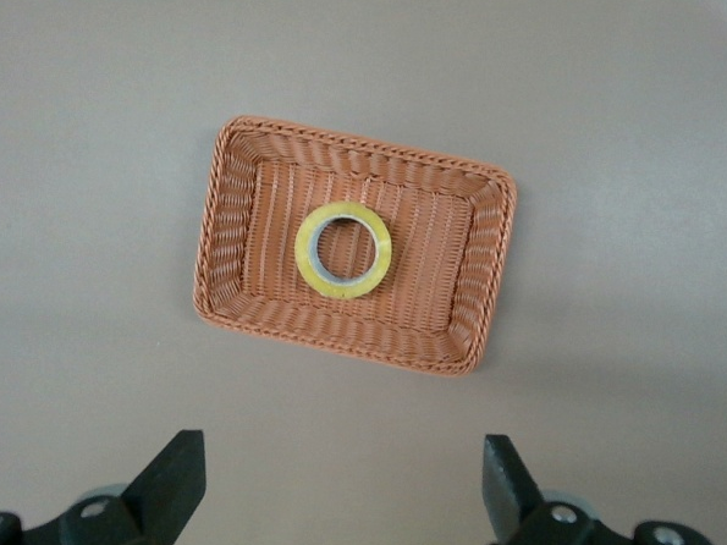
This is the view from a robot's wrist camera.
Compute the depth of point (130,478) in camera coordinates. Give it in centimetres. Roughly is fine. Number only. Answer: 64
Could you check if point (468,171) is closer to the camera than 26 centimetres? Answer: no
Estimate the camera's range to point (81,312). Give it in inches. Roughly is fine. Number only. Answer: 25
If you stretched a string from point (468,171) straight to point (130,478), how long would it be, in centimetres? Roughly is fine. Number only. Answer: 60
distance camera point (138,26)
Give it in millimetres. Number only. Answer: 589
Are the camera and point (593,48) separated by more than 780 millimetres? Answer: no
